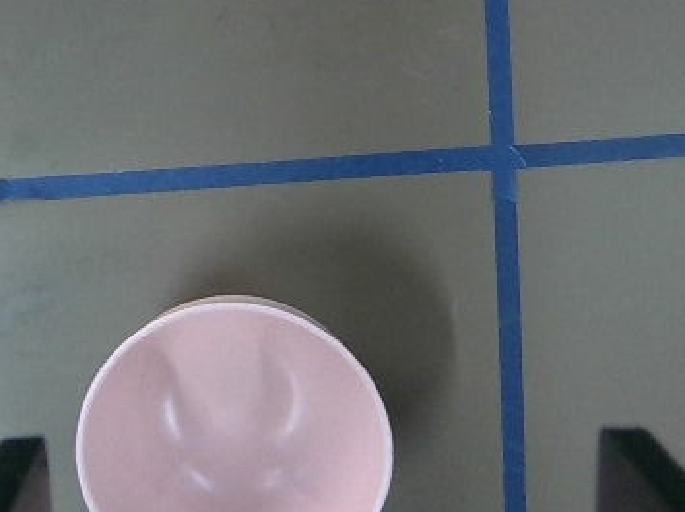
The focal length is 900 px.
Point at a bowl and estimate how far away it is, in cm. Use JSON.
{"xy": [233, 454], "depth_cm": 39.0}
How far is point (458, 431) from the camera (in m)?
0.393
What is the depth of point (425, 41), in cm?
37.0
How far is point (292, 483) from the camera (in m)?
0.381
